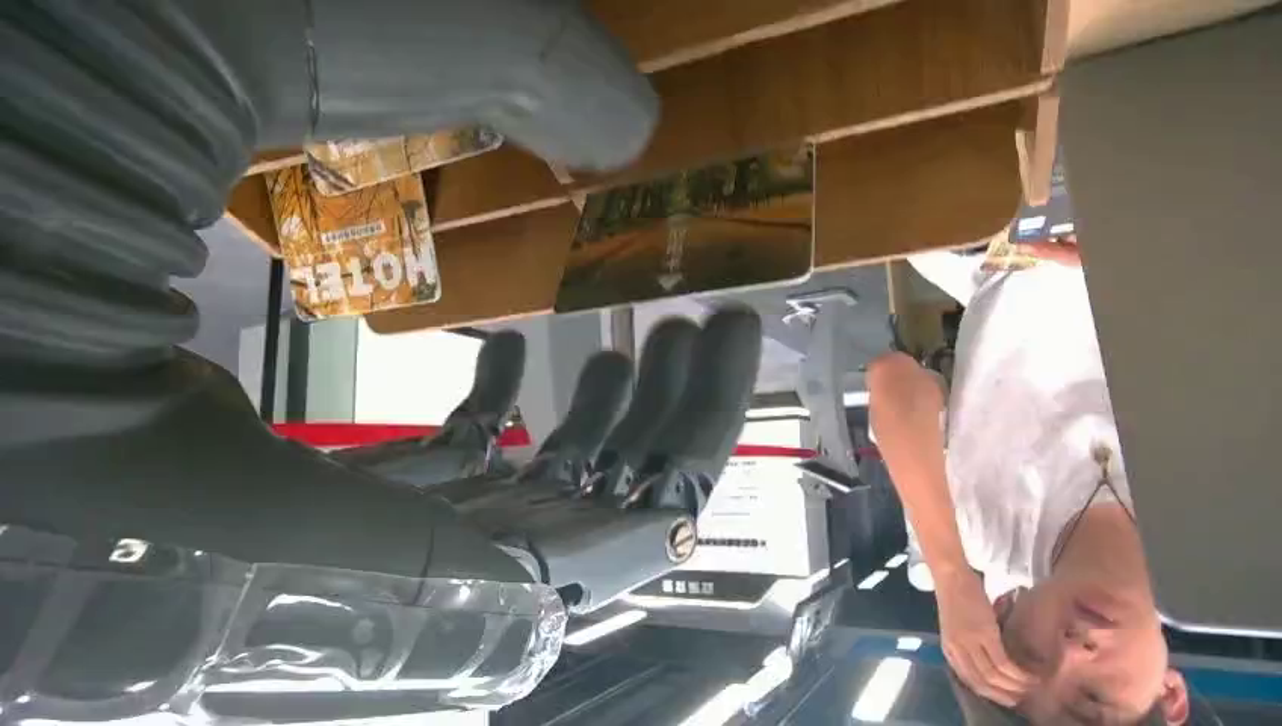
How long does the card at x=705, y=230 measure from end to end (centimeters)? 5.5 centimeters
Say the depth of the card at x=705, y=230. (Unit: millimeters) 141 millimeters
